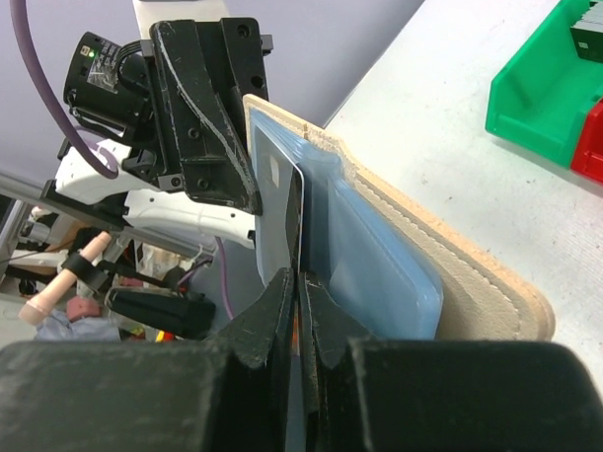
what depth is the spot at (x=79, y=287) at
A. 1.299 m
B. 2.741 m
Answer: A.
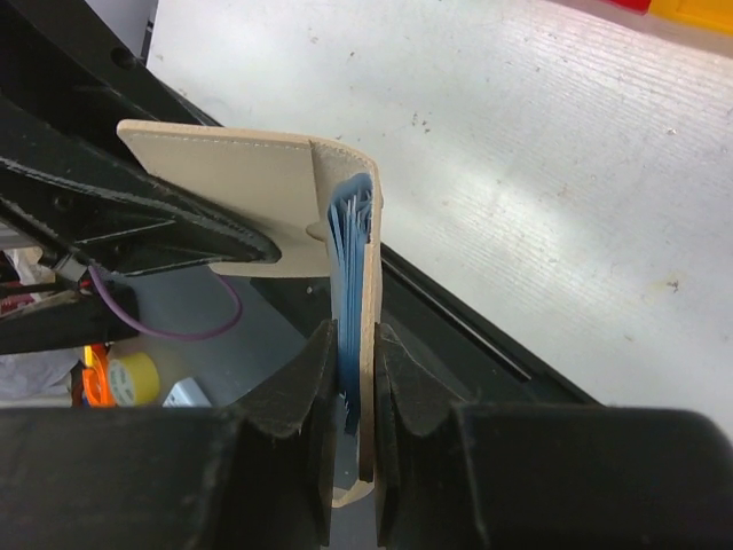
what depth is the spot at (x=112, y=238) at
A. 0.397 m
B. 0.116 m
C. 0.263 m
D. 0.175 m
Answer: D.
